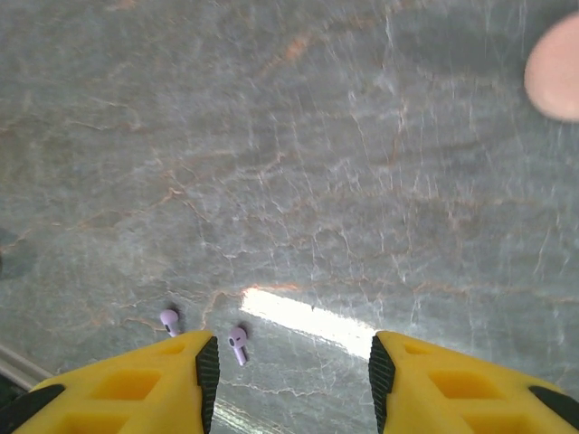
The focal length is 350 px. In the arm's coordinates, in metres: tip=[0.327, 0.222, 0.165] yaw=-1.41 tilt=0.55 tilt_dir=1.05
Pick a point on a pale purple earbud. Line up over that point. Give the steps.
Pale purple earbud: pixel (238, 336)
Spot straight below the gripper: (394, 244)
Gap right in the picture ≈ -0.115 m
Gap up in the picture ≈ -0.082 m
Picture right, in the arm's axes = (cos(yaw), sin(yaw)) = (cos(-1.41), sin(-1.41)) = (0.160, -0.987)
Picture up, in the arm's axes = (-sin(yaw), cos(yaw)) = (0.987, 0.160)
Move = gap right × picture right + gap up × picture up = -0.115 × (0.160, -0.987) + (-0.082) × (0.987, 0.160) = (-0.099, 0.100) m
Target = tip + move = (0.327, 0.222) + (-0.099, 0.100) = (0.228, 0.322) m
Distance to move = √((-0.099)² + 0.100²) = 0.141 m
Already lined up (within 0.02 m)? 0.141 ≥ 0.02, so no
